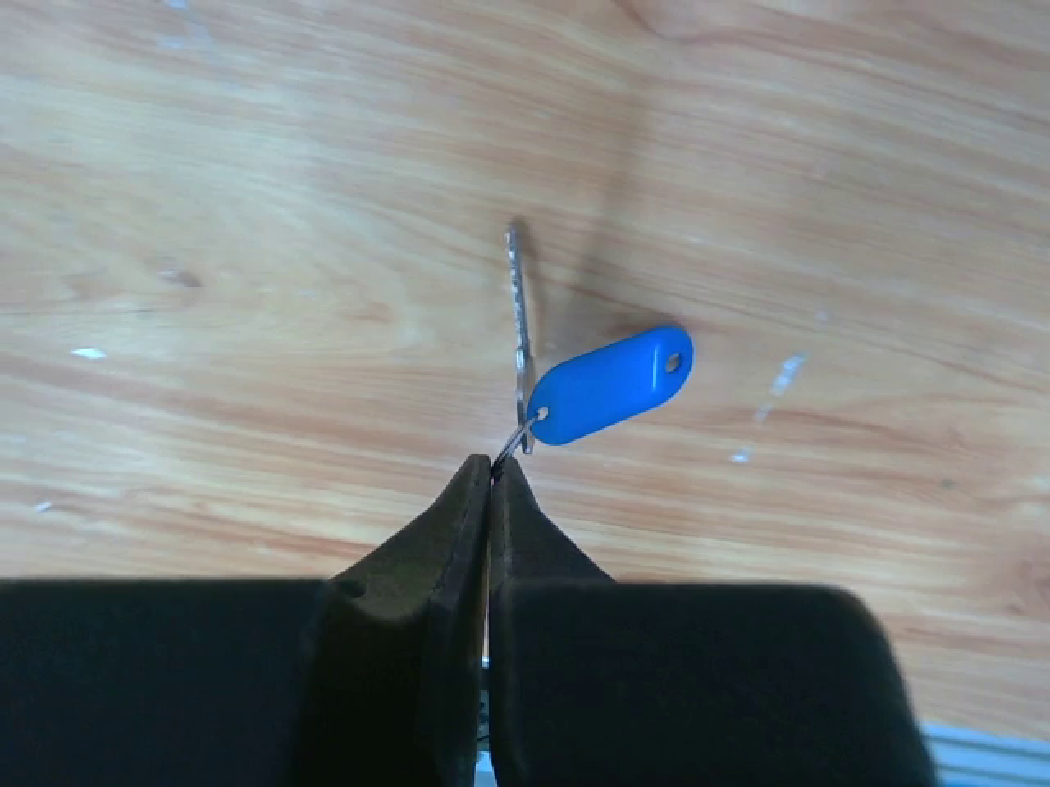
lens-to-bright blue-headed key distance ... 152 millimeters.
breadth of the bright blue-headed key ... 18 millimeters.
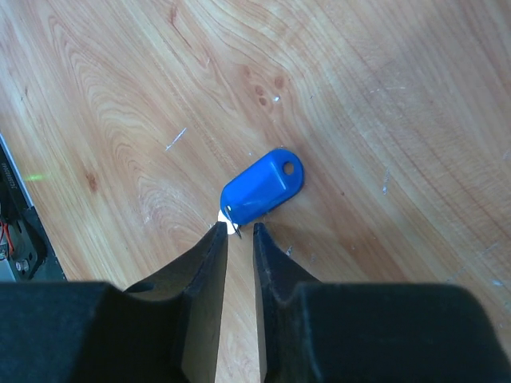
lens-to-blue-tagged key distance ... 138 millimeters.
breadth of the blue-tagged key ... 22 millimeters.
